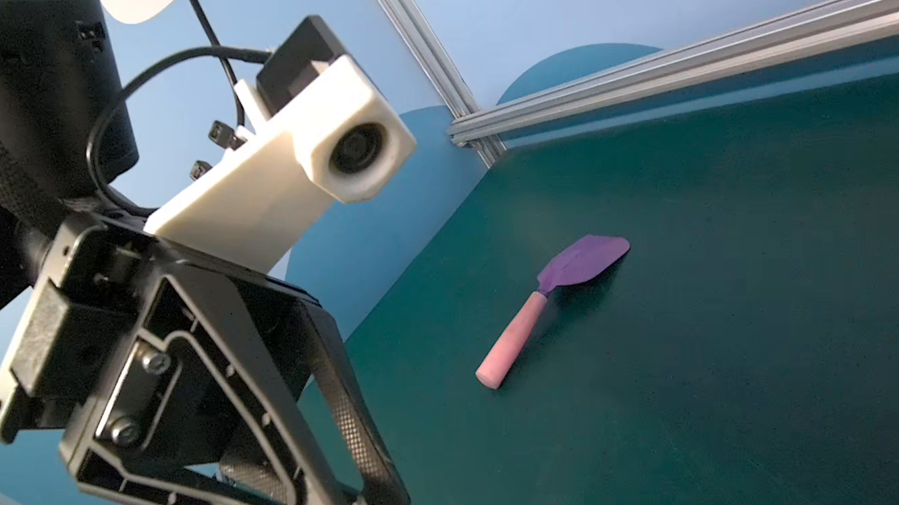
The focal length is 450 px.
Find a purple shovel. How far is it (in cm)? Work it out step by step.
Position in the image: (584, 261)
Endpoints: (476, 374), (607, 236)
Size in the image = √((607 - 476)² + (374 - 236)²) = 190 px
True size ≈ 19.7 cm
Depth = focal length · true size / size in the image = 450 · 19.7 / 190 = 46.7 cm
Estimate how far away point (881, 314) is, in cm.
27.4
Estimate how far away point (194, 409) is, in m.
0.14
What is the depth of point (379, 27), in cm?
75.6
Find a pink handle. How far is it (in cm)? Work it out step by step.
Position in the image: (498, 362)
Endpoints: (484, 384), (540, 293)
Size in the image = √((540 - 484)² + (384 - 293)²) = 107 px
True size ≈ 10.3 cm
Depth = focal length · true size / size in the image = 450 · 10.3 / 107 = 43.3 cm
